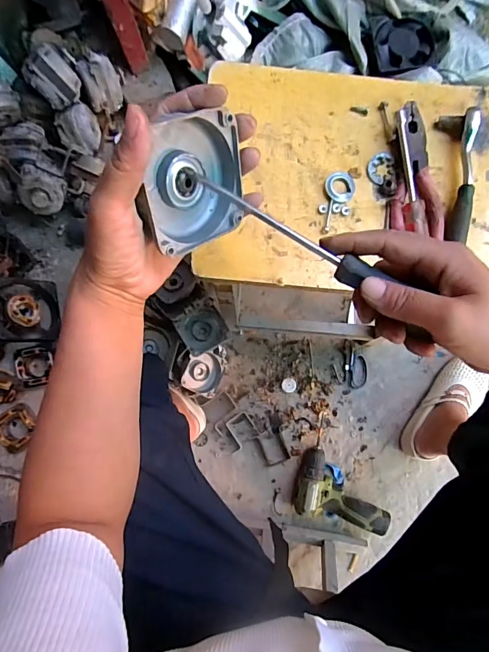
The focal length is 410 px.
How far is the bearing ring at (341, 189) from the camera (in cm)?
43.4
